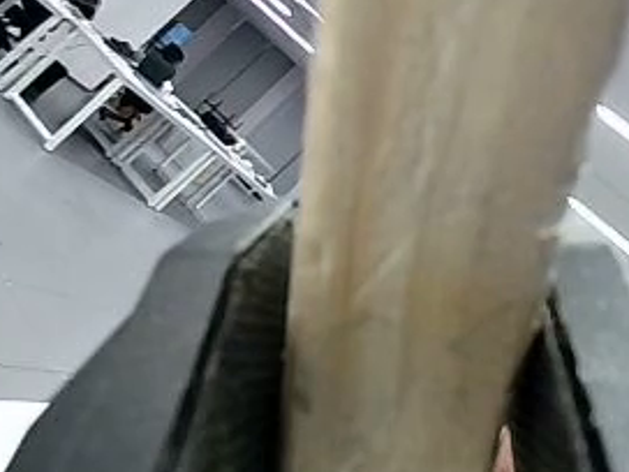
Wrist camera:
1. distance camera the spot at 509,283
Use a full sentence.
The image puts the spot at 509,283 at a depth of 0.060 meters.
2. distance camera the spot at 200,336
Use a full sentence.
The image puts the spot at 200,336 at a depth of 0.065 meters.
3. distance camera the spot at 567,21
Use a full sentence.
The image puts the spot at 567,21 at a depth of 0.050 meters.
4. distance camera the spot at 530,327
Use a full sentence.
The image puts the spot at 530,327 at a depth of 0.064 meters.
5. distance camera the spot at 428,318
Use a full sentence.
The image puts the spot at 428,318 at a depth of 0.062 meters.
